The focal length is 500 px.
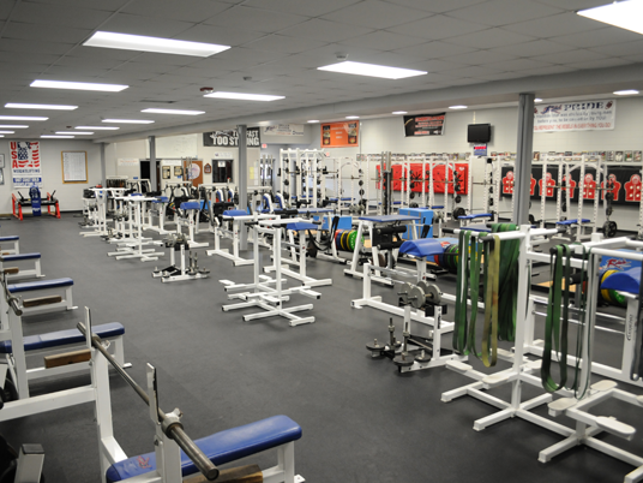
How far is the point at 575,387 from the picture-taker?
2821mm

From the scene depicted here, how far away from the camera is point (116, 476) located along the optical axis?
205 cm

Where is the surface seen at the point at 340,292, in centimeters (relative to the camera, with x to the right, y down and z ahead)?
(25, 70, 685)

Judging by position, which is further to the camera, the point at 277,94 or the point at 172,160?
the point at 172,160

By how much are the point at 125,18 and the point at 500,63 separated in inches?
138

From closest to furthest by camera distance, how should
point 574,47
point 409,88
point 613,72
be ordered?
point 574,47 → point 613,72 → point 409,88

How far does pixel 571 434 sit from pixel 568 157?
9192mm

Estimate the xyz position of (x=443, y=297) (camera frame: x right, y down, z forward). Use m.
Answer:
(1.13, 0.52, 4.65)

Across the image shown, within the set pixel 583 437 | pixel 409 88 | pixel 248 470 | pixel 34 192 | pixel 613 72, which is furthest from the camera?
pixel 34 192

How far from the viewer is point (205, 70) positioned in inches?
214

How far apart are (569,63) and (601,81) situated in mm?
539

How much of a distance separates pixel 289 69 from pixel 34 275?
5422 millimetres

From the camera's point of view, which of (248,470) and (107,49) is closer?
(248,470)

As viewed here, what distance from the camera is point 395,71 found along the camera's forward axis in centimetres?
556

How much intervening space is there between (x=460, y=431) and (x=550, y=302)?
1028mm

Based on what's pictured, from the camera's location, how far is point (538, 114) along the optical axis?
41.4ft

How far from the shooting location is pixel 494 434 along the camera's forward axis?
3.20 meters

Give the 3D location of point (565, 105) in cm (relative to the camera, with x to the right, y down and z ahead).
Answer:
(592, -330, 1210)

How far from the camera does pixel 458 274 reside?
3275mm

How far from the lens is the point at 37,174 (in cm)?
1798

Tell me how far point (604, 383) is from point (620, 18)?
8.19ft

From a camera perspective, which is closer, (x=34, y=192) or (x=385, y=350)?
(x=385, y=350)

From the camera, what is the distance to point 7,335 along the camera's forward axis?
3.78 m
